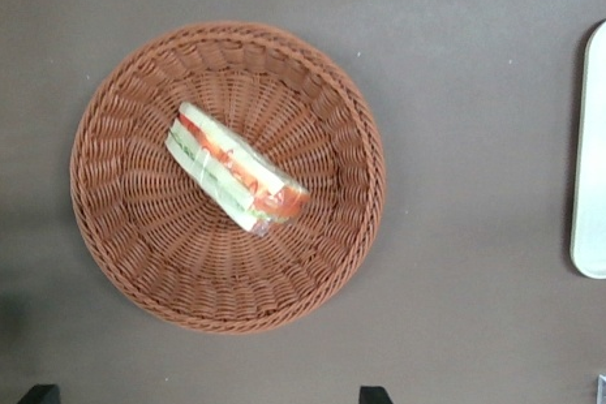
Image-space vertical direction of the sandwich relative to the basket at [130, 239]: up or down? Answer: Up
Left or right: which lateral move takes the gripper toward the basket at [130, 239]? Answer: Left
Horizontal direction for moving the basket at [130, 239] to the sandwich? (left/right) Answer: Right
